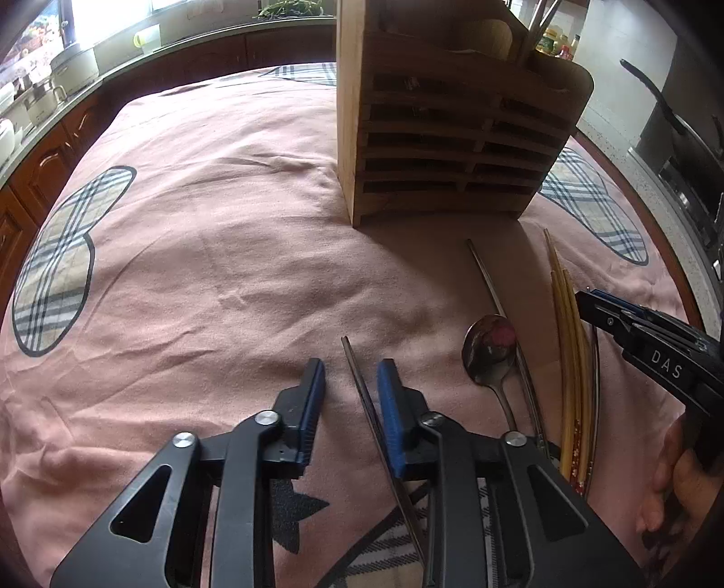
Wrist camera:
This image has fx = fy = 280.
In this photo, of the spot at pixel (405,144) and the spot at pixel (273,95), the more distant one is the spot at pixel (273,95).
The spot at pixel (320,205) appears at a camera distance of 17.2 centimeters.
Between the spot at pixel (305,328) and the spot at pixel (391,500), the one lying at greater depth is the spot at pixel (305,328).
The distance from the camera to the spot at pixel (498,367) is 12.0 centimeters.
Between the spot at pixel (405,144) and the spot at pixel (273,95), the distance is 25.8 centimeters.
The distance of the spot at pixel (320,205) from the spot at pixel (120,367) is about 15.5 centimeters.
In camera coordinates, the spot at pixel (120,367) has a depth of 10.9 centimeters.
